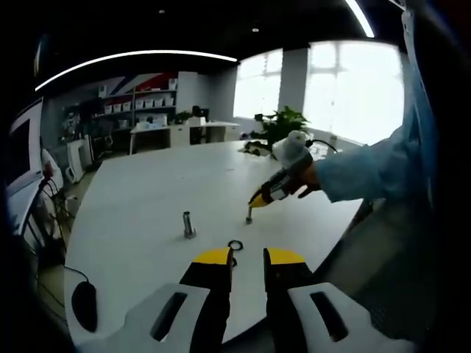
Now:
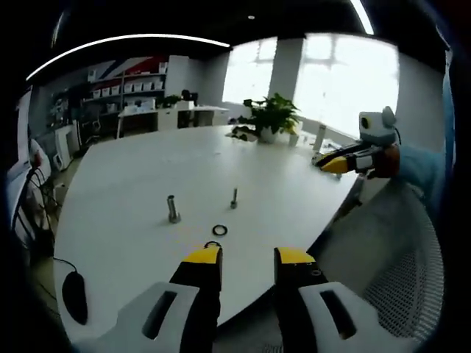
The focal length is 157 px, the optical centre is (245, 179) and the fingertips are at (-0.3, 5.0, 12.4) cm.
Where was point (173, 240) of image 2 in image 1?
[188, 254]
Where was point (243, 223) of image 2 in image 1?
[258, 238]
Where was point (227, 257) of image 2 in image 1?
[243, 271]
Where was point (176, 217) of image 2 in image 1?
[191, 233]
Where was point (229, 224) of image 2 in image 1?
[244, 240]
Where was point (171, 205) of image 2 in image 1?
[187, 221]
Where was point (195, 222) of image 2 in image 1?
[210, 237]
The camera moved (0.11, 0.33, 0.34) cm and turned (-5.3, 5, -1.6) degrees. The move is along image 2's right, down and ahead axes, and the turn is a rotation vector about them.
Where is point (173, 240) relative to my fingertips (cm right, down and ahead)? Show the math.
In image 1: (188, 254)
Lens distortion: too large to triangulate
Depth by eye ~ 28.7 cm
Right of the camera ~ -15.2 cm
Down from the camera ~ 12.7 cm
Offset = (right, down, depth) - fingertips = (-15.2, 12.7, 28.7) - (-0.3, 5.0, 12.4) = (-14.9, 7.7, 16.3) cm
Between the fingers? no
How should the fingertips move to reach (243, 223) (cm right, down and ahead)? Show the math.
In image 1: (258, 238)
Lens distortion: small
With the camera's turn undone = (258, 238) rotated by (5.3, -5, 1.6) degrees = (243, 222)
Parallax in y = 222 - 223 = -1 px, too small to triangulate
Depth by eye ~ 37.1 cm
Right of the camera ~ -0.6 cm
Down from the camera ~ 10.6 cm
Offset = (right, down, depth) - fingertips = (-0.6, 10.6, 37.1) - (-0.3, 5.0, 12.4) = (-0.3, 5.6, 24.7) cm
Between the fingers? no
